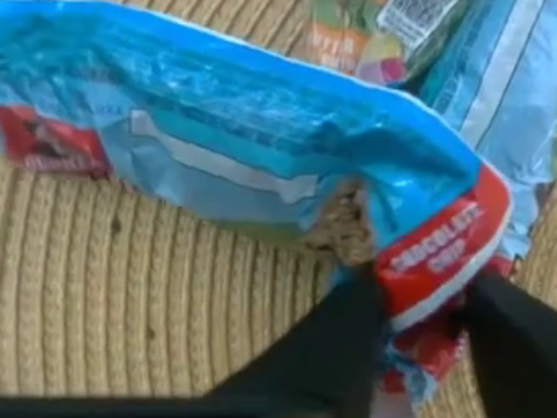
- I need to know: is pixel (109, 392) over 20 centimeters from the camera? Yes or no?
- No
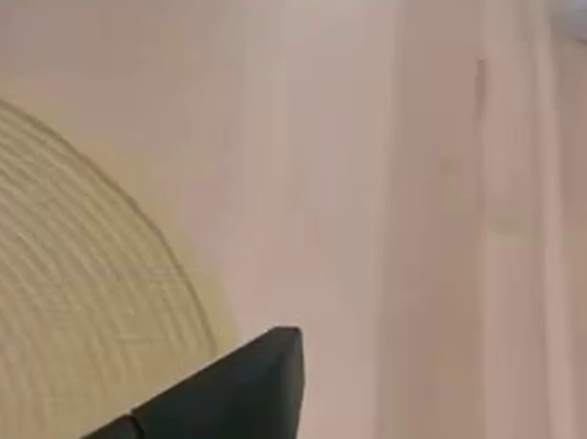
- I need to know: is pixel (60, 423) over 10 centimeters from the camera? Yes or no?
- Yes
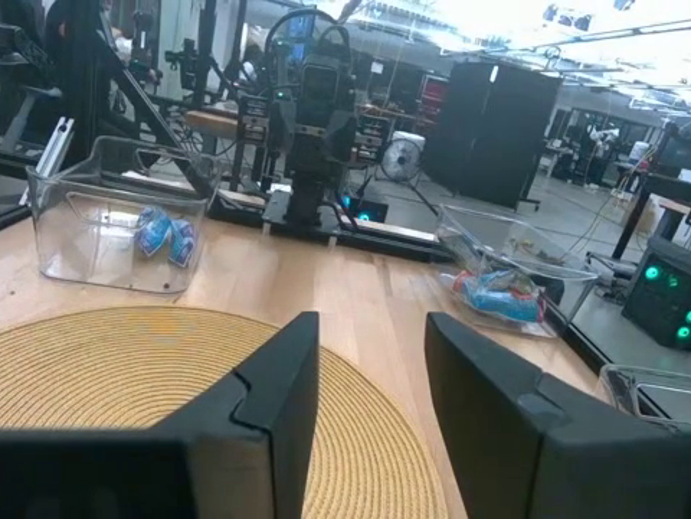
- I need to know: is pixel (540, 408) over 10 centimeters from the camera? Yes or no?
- No
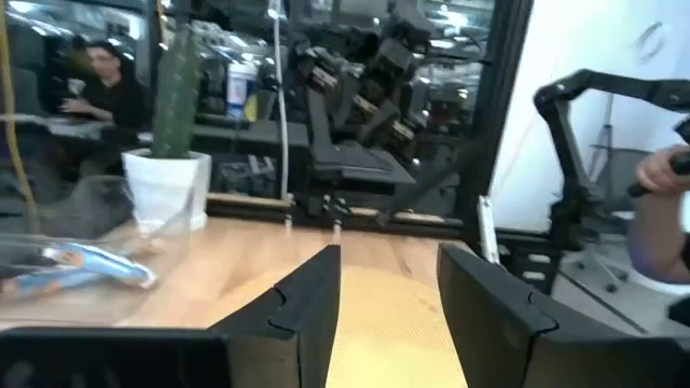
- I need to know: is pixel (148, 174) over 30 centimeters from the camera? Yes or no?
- Yes
